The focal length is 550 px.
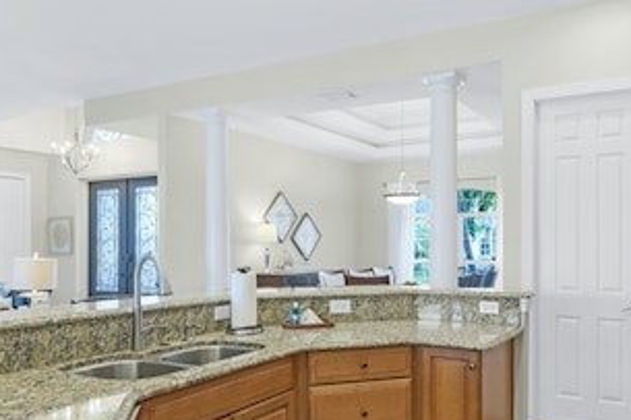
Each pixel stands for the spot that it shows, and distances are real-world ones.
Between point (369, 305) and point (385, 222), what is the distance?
21.5 feet

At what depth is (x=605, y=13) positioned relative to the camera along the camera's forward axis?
335cm

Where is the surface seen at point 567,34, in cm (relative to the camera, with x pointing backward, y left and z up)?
(-348, -168, 115)

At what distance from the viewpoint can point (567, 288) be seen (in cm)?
354

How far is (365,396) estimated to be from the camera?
2483 mm

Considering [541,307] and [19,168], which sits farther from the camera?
[19,168]

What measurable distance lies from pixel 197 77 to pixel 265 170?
2949 millimetres

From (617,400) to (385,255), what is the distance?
6405 mm

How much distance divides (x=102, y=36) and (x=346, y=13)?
2152 mm

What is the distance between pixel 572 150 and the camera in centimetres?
357

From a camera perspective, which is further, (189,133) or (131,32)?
(189,133)

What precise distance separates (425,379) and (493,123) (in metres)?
5.31

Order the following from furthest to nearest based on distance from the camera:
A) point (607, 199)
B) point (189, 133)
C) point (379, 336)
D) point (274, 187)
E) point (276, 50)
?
point (274, 187) → point (189, 133) → point (276, 50) → point (607, 199) → point (379, 336)

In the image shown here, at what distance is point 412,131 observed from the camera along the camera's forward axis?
848 cm

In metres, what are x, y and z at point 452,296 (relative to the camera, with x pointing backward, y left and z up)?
(-3.09, -0.82, -0.51)

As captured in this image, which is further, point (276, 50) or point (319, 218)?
point (319, 218)

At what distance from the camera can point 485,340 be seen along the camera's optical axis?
2444mm

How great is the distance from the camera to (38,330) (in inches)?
85.0

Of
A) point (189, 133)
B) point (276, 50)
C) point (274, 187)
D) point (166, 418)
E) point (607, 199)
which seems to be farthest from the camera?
point (274, 187)

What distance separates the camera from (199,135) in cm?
658

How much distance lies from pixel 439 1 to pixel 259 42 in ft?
5.14

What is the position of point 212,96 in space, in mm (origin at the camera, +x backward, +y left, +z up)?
(-5369, 909, 1044)

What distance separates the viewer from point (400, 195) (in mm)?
8240
